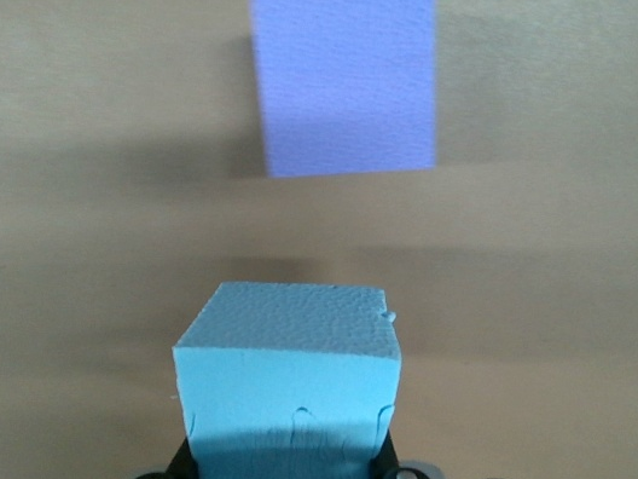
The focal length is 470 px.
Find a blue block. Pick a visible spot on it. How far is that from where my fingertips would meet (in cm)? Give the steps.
Where the fingertips would meet: at (291, 442), depth: about 16.4 cm
Blue block: at (288, 367), depth: about 12.0 cm
Ahead = object depth - fingertip depth = 12.0 - 16.4 = -4.4 cm
Right of the fingertips: about 0.2 cm
Down from the fingertips: about -3.5 cm
Total distance = sqrt(ahead^2 + right^2 + down^2) = sqrt((-4.4)^2 + 0.2^2 + (-3.5)^2) = 5.6 cm
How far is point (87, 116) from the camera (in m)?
0.219
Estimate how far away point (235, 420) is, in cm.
12.4
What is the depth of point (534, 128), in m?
0.209
